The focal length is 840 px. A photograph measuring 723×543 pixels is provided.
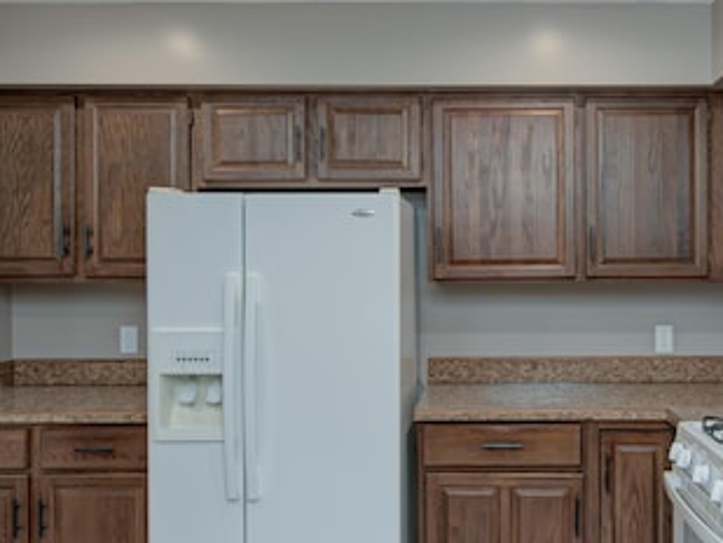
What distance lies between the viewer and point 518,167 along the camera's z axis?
3.28 meters

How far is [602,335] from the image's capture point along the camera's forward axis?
3.57 meters

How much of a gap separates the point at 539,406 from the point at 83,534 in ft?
5.60

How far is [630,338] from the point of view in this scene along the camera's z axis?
11.6 feet

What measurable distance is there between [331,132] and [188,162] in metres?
0.58

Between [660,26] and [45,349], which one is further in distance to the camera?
[45,349]

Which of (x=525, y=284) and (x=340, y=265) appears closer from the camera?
(x=340, y=265)

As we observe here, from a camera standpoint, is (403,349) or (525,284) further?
(525,284)

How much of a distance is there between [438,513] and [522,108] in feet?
5.21

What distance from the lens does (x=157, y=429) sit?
2.93 metres

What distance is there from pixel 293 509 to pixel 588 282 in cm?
143

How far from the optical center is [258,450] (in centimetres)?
286

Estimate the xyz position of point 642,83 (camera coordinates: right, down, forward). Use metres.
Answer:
(1.10, -0.74, 3.15)

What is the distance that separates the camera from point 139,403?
3.35 metres

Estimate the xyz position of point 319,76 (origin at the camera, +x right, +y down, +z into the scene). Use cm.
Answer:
(-15, -76, 333)

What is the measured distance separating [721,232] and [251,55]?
6.50 feet

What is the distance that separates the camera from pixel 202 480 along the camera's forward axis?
291cm

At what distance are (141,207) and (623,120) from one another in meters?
1.95

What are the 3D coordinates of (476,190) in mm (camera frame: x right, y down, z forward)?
(462, -321, 3302)

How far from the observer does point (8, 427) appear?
323cm

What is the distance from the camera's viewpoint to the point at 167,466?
2929 mm
